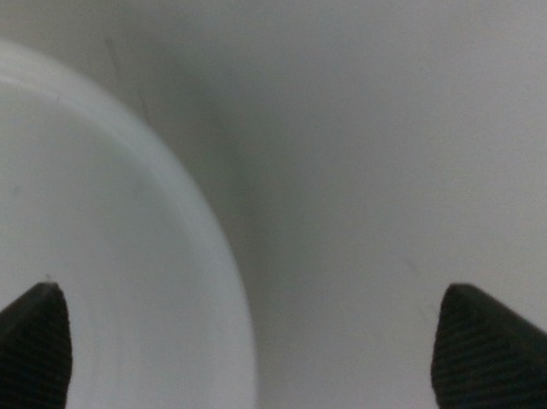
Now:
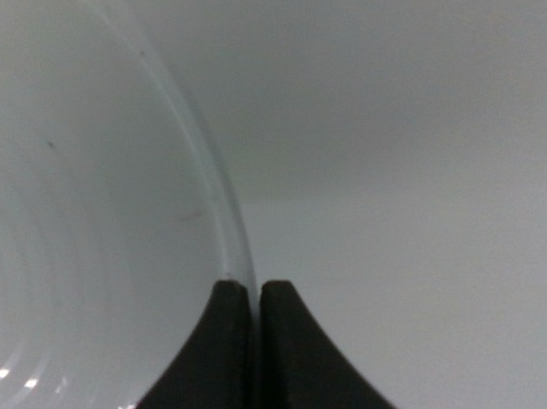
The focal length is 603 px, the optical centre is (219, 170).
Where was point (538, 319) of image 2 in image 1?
out of view
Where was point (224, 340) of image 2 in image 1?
on the gripper
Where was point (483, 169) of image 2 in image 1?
out of view
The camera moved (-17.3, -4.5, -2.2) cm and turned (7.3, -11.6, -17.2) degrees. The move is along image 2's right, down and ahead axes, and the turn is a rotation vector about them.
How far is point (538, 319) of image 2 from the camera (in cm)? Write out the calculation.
In image 1: out of view, so can't triangulate
Estimated depth ≈ 21.9 cm
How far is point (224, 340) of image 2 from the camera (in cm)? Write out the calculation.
In image 1: it moves with the camera, so can't triangulate
Estimated depth ≈ 9.2 cm
